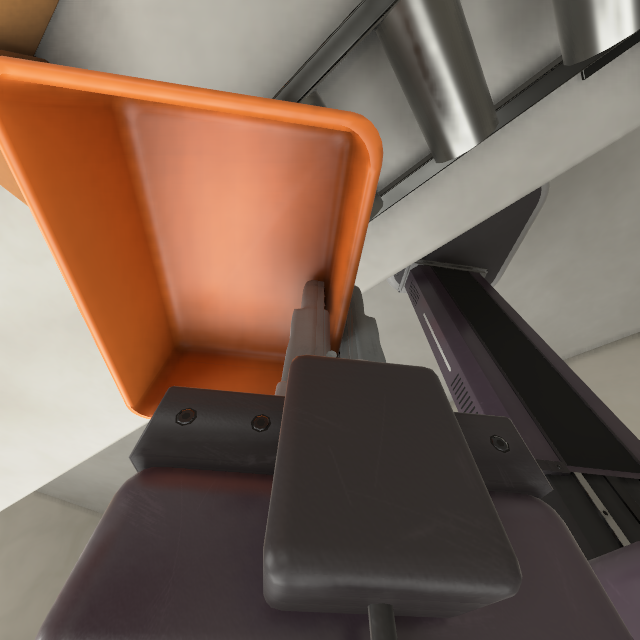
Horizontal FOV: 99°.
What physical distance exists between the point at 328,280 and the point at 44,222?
0.109 meters

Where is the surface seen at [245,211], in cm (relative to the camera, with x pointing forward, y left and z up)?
(12.8, 3.5, 5.1)

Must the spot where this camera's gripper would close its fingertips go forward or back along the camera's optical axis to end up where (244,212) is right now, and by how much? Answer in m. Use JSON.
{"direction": "back", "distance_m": 0.029}

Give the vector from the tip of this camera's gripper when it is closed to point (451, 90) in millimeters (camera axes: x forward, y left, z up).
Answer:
(10, -75, 132)

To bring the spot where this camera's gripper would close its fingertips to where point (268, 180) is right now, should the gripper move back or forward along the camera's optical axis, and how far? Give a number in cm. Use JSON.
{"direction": "back", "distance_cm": 3.8}

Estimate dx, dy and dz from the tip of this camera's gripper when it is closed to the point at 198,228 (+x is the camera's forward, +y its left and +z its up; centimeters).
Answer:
(-2.4, 6.5, 3.5)

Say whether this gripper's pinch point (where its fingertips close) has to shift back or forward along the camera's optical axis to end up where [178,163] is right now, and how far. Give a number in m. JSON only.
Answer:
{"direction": "back", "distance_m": 0.041}

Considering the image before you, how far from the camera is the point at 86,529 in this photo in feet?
9.458

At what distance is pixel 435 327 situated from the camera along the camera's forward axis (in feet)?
2.176

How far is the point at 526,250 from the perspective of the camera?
1106mm

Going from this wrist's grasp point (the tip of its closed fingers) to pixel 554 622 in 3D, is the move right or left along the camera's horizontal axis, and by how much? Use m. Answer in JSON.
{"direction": "right", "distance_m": 0.032}

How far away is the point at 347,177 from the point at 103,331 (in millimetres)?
119

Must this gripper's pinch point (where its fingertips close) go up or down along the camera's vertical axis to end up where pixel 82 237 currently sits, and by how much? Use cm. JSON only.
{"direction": "up", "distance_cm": 1.9}

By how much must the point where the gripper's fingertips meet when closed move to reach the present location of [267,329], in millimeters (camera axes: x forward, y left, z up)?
(13, 38, -16)

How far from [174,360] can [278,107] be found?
0.154 meters

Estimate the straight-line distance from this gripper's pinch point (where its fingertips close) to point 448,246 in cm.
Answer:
83.4

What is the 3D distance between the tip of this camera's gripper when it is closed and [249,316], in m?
0.049

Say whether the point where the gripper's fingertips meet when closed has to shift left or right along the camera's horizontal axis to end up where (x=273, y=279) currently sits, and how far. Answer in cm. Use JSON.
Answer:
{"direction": "left", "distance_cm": 3.1}

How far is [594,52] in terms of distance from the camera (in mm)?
162

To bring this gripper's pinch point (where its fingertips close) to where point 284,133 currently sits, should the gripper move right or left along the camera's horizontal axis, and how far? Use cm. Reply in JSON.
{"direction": "left", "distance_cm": 2.0}
